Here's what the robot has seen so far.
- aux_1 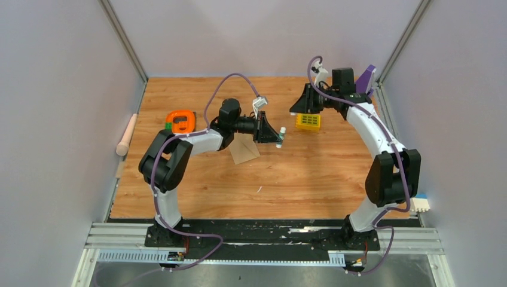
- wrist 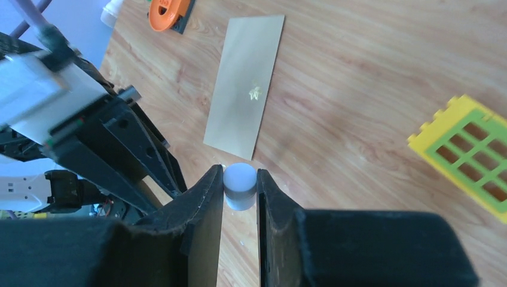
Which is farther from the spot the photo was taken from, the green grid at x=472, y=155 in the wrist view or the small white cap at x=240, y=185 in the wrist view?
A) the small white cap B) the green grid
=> B)
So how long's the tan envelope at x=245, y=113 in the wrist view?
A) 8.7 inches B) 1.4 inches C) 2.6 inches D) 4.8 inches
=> A)
